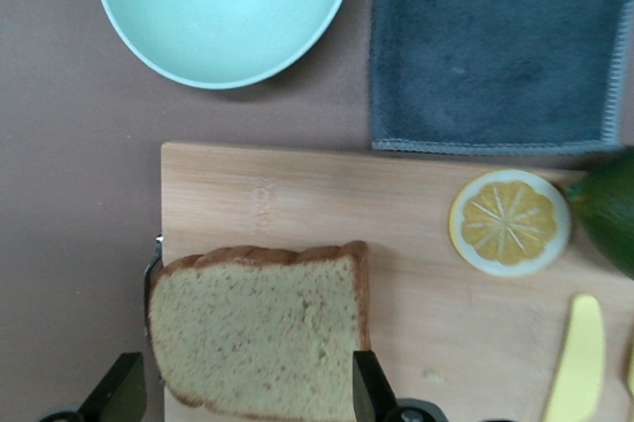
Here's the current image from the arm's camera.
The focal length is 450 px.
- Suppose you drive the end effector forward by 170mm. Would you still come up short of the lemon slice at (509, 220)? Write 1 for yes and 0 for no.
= 0
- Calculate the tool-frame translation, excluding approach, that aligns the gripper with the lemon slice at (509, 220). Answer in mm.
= right by 133, up by 42
